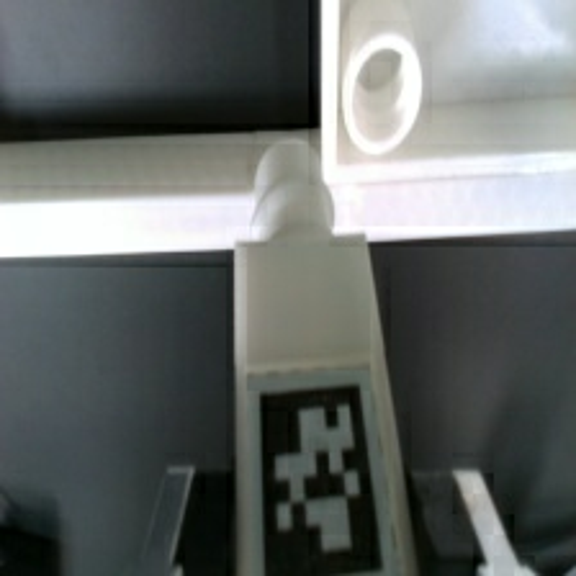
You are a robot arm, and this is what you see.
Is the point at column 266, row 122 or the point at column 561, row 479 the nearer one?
the point at column 266, row 122
